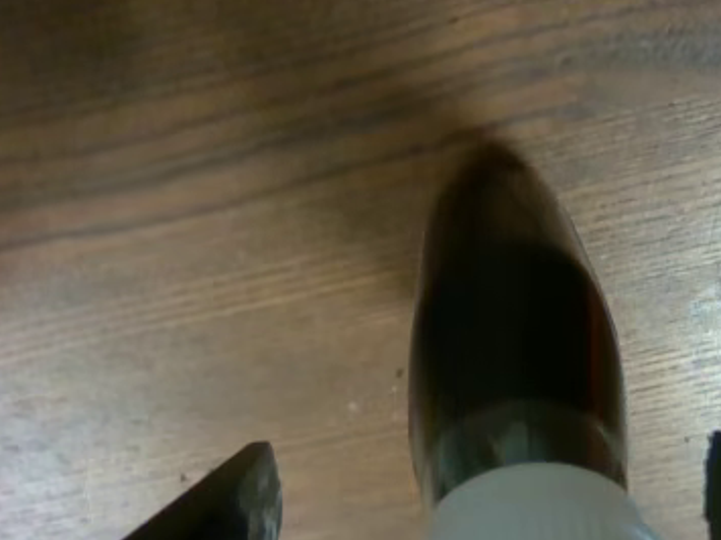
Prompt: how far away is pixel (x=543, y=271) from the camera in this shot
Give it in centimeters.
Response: 9.7 cm

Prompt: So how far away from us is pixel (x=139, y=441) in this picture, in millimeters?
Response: 198 mm

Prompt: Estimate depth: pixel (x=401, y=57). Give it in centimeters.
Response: 14.4 cm

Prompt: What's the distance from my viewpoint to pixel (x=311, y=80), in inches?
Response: 5.9 in

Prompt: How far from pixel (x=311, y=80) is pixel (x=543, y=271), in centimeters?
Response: 7.7 cm

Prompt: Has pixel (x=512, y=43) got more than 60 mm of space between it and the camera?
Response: yes

